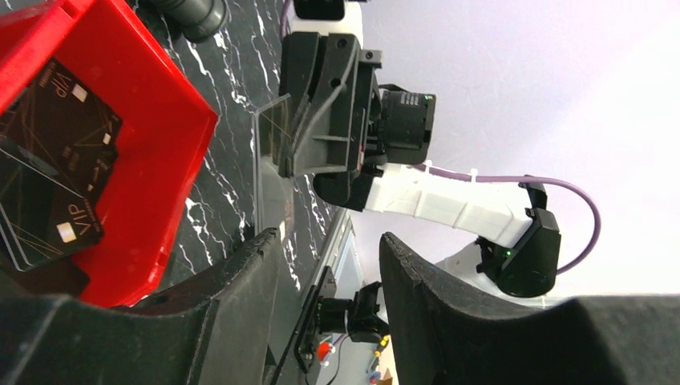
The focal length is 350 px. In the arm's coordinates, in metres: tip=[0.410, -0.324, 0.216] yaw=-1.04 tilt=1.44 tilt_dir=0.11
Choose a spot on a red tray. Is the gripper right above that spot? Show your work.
Red tray: pixel (91, 32)
Going straight down, the gripper lands at: (61, 247)
Gap right in the picture ~ -0.020 m (measured parallel to the ground, though from here the point appears right of the landing spot)
Gap up in the picture ~ 0.126 m
Picture right, in the arm's axes = (cos(yaw), sin(yaw)) = (cos(-1.04), sin(-1.04)) = (0.506, -0.862)
Picture up, in the arm's axes = (-sin(yaw), cos(yaw)) = (0.862, 0.506)
Move = gap right * picture right + gap up * picture up = -0.020 * (0.506, -0.862) + 0.126 * (0.862, 0.506) = (0.098, 0.081) m
Goal = tip + move = (0.410, -0.324) + (0.098, 0.081) = (0.508, -0.243) m
Distance to move = sqrt(0.098**2 + 0.081**2) = 0.127 m
Lined up (within 0.02 m)? 0.127 >= 0.02, so no
